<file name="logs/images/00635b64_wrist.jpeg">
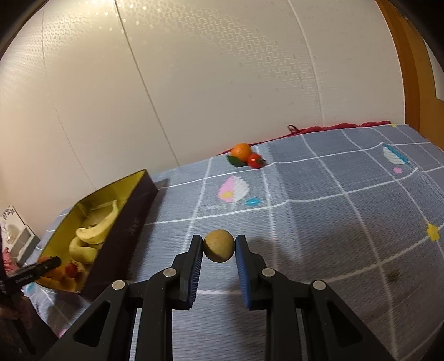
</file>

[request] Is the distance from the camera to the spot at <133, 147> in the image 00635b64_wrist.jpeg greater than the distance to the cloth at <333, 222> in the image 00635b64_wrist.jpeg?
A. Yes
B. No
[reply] A. Yes
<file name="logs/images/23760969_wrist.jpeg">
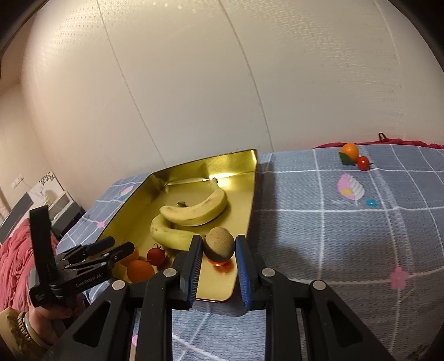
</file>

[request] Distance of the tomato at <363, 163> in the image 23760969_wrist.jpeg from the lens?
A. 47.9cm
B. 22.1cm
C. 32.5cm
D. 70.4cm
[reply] B. 22.1cm
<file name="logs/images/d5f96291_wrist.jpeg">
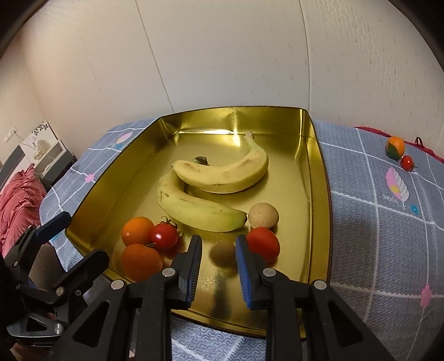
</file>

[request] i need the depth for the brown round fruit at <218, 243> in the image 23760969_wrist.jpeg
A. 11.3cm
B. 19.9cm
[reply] A. 11.3cm
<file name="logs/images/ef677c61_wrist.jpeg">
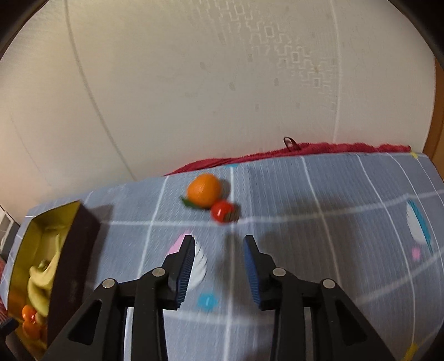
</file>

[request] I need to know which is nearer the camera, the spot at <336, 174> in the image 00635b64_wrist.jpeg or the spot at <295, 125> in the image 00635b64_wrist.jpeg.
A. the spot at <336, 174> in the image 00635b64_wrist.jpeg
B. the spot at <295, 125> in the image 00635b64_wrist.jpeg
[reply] A. the spot at <336, 174> in the image 00635b64_wrist.jpeg
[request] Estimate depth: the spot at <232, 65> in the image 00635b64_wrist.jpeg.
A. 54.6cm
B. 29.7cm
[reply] B. 29.7cm
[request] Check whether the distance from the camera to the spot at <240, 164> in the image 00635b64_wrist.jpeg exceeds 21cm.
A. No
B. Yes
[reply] B. Yes
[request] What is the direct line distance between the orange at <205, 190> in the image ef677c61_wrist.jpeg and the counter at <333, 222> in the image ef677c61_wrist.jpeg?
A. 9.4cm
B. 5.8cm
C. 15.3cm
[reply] C. 15.3cm
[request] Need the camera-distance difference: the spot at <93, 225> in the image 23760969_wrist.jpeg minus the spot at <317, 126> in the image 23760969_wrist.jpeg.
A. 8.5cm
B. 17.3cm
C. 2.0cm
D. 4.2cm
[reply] A. 8.5cm
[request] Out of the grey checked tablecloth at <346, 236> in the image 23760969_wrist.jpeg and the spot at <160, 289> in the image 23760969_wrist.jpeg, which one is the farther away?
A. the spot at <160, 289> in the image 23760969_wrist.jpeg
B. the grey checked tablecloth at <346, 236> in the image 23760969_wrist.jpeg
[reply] B. the grey checked tablecloth at <346, 236> in the image 23760969_wrist.jpeg
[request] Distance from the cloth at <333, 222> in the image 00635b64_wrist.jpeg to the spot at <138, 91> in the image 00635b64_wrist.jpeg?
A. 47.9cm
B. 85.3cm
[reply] A. 47.9cm
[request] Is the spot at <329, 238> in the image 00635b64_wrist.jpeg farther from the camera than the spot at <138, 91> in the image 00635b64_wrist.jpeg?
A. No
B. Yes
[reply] A. No
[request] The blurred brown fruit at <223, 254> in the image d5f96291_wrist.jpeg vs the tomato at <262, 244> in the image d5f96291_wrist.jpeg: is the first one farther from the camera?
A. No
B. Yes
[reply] B. Yes
